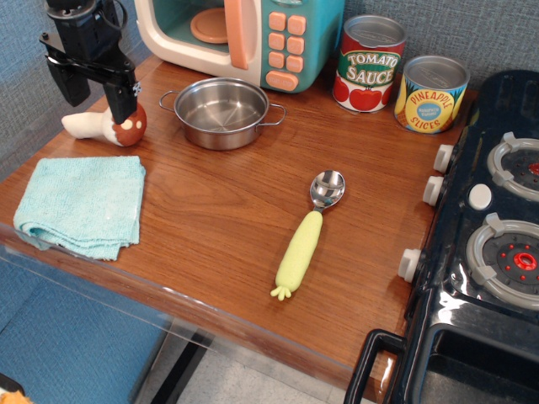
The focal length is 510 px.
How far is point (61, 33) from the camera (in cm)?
43.0
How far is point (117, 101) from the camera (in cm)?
45.9
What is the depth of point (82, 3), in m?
0.406
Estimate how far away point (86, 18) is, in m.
0.411
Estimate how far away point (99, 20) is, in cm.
43.3
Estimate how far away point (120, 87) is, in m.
0.450
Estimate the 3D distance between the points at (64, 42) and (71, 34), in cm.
1.7
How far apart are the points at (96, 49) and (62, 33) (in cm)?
2.9
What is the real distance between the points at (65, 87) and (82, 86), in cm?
2.2
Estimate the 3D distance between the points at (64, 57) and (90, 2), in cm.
7.4
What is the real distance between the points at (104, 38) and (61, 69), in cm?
5.7
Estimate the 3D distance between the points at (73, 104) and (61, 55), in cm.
5.1
